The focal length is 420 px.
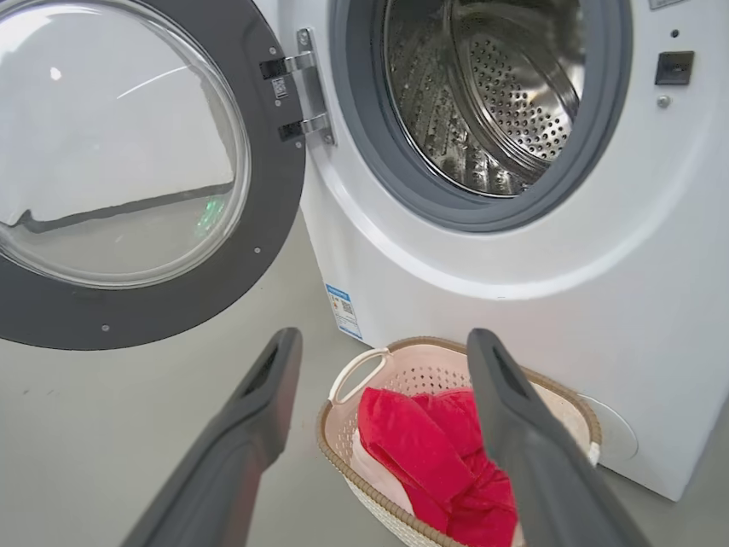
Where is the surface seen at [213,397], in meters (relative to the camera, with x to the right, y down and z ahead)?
(-0.271, 0.222, 0.757)

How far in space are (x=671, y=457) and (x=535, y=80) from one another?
54.0 centimetres

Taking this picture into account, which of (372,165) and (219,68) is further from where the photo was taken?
(372,165)

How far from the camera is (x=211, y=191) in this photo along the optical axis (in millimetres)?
494

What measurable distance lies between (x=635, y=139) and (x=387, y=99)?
313 mm

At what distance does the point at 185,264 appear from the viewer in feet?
1.67

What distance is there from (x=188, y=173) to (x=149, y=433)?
1.610 ft

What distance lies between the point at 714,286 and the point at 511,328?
8.11 inches

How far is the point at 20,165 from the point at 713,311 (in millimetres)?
604

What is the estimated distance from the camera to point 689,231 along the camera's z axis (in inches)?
11.86

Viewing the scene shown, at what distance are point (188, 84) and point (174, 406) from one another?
56.7cm

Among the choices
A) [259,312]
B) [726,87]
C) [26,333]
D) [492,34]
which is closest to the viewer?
[726,87]

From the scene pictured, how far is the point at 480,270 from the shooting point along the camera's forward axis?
49.5 cm

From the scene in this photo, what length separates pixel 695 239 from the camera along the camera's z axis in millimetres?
301

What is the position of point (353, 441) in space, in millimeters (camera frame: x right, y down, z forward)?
(-13, 196, 491)

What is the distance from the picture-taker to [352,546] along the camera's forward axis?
0.50m

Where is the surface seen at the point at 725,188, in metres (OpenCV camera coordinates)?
(0.242, -0.057, 0.273)

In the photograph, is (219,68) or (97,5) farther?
(219,68)

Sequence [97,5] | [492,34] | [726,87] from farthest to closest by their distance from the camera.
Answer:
[492,34], [97,5], [726,87]

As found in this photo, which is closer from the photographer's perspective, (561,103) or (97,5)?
(97,5)

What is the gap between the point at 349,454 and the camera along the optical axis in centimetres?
48.7

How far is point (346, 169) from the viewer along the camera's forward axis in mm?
578

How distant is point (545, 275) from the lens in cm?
42.9
